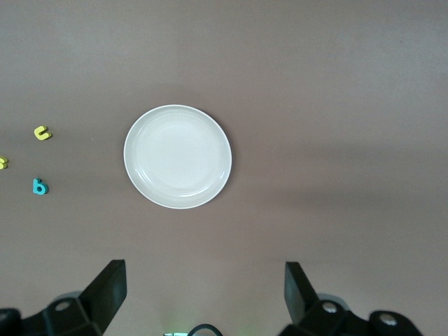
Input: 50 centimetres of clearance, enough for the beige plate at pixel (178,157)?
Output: Yep
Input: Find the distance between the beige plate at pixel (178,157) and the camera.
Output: 52.0 centimetres
